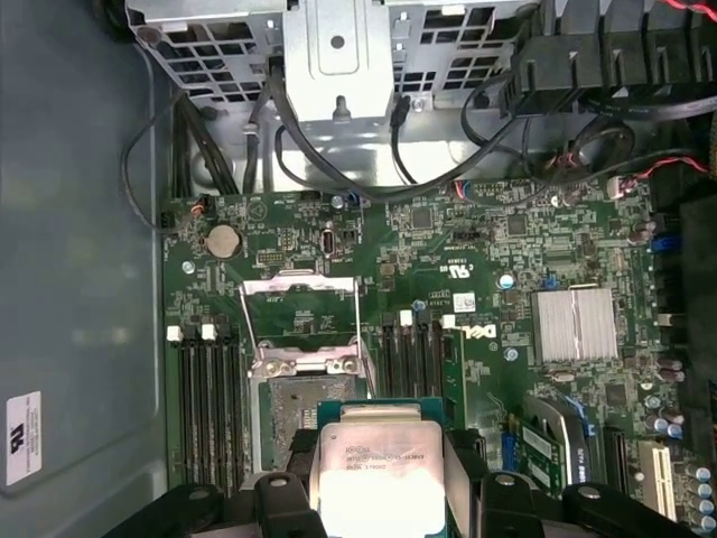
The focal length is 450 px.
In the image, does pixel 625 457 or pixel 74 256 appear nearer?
pixel 74 256

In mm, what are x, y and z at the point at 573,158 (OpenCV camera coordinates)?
(132, -70, 268)

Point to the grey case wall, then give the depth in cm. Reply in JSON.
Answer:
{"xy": [67, 281], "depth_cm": 18.7}

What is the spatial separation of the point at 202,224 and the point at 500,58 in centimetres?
20.2

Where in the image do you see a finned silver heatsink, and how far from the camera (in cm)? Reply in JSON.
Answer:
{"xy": [577, 325], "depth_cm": 25.7}

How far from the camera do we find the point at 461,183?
25.8 centimetres

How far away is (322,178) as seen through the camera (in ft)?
0.954

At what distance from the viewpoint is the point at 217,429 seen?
0.870 feet

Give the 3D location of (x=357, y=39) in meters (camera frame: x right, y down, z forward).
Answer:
(0.001, -0.106, 0.199)

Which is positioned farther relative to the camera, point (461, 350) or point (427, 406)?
point (461, 350)

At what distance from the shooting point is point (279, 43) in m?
0.225

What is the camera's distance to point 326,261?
0.274 m

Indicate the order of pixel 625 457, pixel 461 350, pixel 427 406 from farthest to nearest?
pixel 625 457
pixel 461 350
pixel 427 406

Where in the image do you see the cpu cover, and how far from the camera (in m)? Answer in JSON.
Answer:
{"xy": [300, 323], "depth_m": 0.272}

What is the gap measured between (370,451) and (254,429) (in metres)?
0.141

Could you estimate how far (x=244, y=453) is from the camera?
0.266 meters

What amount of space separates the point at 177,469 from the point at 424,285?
0.185 m

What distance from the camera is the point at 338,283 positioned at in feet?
0.862

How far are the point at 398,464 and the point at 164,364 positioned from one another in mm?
182

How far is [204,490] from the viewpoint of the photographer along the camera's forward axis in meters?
0.106
